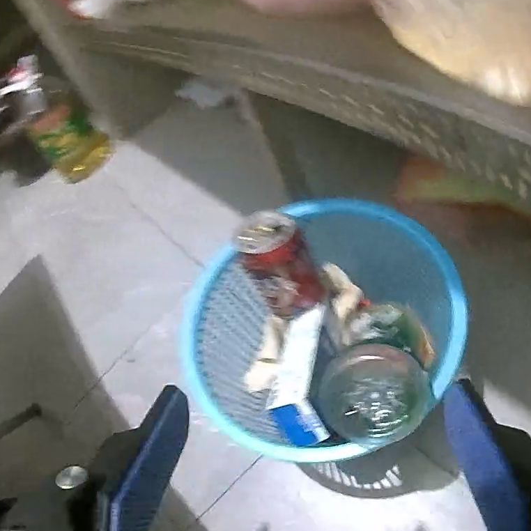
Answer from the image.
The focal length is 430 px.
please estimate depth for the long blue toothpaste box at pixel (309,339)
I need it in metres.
Its depth is about 0.379 m.
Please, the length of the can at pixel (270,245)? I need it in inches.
Around 4.1 in, longest side.
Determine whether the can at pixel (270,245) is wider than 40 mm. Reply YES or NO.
YES
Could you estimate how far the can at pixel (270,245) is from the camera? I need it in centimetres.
38.0 cm from the camera.
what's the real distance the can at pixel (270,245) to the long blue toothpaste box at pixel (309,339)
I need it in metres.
It's about 0.091 m.
